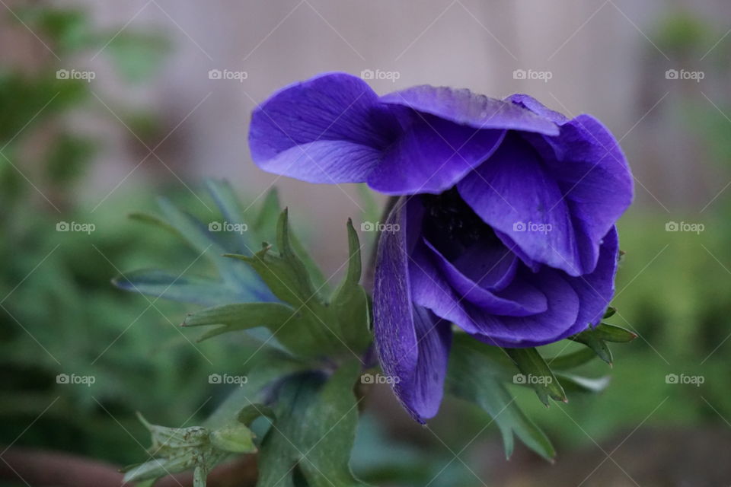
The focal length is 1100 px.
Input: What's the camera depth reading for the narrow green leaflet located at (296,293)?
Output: 7.1 inches
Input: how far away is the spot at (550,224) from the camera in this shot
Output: 6.0 inches
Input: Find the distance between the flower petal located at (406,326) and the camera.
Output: 6.1 inches
